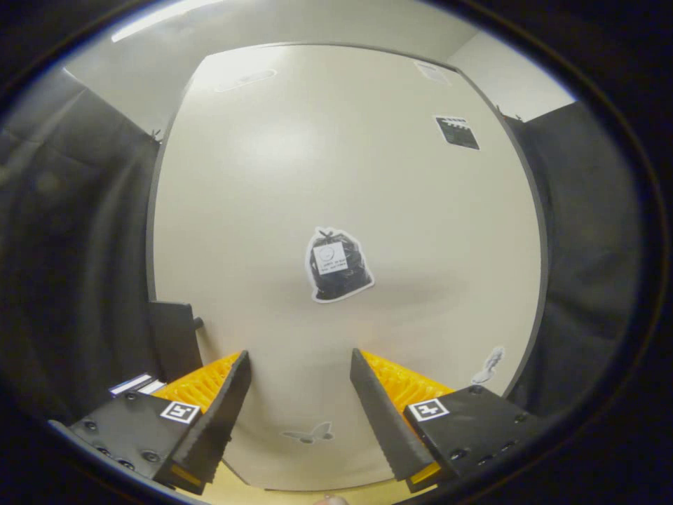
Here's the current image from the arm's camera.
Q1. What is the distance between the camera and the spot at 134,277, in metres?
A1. 0.479 metres

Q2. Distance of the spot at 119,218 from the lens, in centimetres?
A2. 46.4 centimetres

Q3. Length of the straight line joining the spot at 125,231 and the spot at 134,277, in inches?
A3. 6.8 inches

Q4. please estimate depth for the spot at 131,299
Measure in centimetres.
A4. 46.3 centimetres

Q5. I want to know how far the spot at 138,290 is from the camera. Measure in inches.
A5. 19.0 inches

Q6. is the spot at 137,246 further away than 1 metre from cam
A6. no

